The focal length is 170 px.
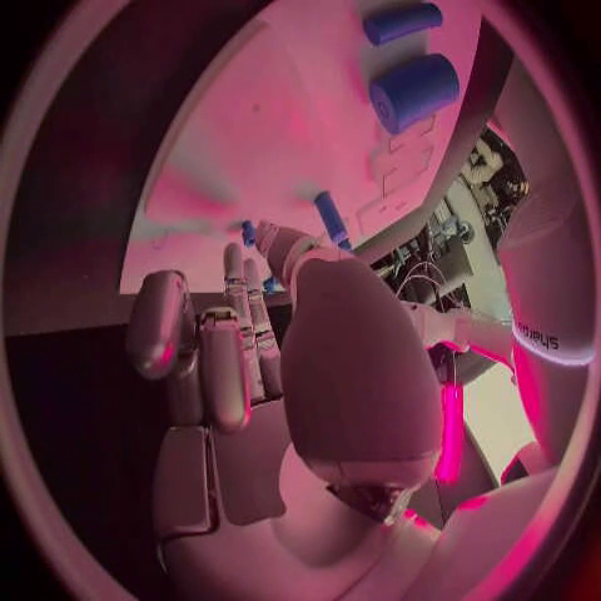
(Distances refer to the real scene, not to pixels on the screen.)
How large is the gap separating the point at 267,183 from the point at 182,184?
65 millimetres

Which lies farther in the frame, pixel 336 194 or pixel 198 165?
pixel 336 194

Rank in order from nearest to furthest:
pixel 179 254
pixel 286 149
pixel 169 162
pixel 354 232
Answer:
pixel 169 162 → pixel 286 149 → pixel 179 254 → pixel 354 232

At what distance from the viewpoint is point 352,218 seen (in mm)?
234

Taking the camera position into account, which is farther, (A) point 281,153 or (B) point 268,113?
(A) point 281,153

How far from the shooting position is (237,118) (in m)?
0.069

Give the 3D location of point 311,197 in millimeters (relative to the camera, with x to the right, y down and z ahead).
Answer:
(15, -84, 160)

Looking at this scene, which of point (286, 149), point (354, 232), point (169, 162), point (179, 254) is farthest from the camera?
point (354, 232)

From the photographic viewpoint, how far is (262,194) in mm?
130

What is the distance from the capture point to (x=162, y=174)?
0.072m

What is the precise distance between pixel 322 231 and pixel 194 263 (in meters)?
0.171

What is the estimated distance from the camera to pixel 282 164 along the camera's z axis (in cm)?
11.2

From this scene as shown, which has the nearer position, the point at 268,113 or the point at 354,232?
the point at 268,113

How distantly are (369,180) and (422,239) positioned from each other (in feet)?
2.411

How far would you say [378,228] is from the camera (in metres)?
0.324

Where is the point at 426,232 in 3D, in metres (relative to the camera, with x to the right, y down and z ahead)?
(0.614, -0.254, 0.630)

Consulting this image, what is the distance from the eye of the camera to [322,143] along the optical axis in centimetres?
10.7

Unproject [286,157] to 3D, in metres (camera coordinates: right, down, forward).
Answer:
(-0.007, -0.084, 0.107)

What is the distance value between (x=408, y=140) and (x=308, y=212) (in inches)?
4.82

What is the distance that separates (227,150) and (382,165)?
0.147 m

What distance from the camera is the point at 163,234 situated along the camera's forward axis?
0.356 ft

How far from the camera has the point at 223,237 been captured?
15.3 centimetres

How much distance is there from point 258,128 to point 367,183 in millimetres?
143
